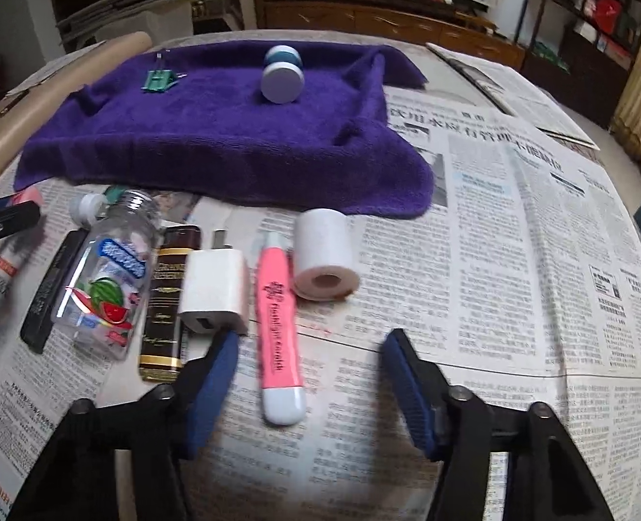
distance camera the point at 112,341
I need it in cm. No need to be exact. 11 centimetres from the camera.
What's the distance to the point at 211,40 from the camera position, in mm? Around 406 millimetres.
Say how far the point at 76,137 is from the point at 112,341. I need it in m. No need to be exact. The distance is about 0.17 metres.
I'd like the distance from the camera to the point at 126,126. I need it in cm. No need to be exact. Somewhere near 22 centimetres.
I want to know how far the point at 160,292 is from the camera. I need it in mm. Estimated at 125 millimetres.
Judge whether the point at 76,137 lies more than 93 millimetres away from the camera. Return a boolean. True
